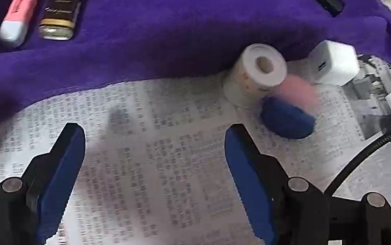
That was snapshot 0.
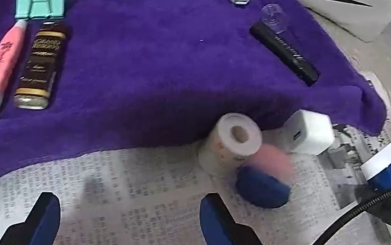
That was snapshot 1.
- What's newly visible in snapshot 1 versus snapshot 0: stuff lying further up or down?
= up
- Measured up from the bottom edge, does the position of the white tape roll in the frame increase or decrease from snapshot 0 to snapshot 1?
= decrease
